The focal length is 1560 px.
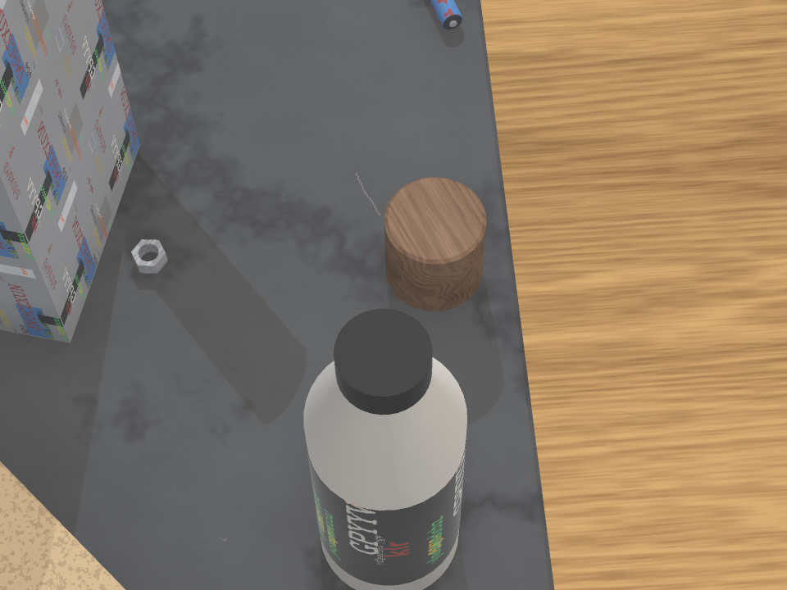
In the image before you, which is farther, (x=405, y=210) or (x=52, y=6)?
(x=405, y=210)

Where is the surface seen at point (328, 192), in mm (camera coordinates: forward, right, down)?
(683, -29, -45)

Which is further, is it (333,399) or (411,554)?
(411,554)

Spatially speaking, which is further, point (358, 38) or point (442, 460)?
point (358, 38)

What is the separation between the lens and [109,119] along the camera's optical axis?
0.646m

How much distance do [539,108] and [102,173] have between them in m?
1.086

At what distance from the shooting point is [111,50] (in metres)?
0.633

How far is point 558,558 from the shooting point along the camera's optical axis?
144.1cm

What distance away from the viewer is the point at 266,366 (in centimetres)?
64.2

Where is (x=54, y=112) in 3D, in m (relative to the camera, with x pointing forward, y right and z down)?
(0.579, -0.126, -0.068)

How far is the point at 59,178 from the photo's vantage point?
0.598 metres

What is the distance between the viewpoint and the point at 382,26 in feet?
2.387

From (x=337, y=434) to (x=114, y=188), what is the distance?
0.222 metres

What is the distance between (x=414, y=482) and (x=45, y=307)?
199 mm

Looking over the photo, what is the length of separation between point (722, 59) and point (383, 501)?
1.307 meters

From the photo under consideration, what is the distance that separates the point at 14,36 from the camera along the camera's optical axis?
52.7cm

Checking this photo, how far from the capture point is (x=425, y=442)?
49.3 centimetres
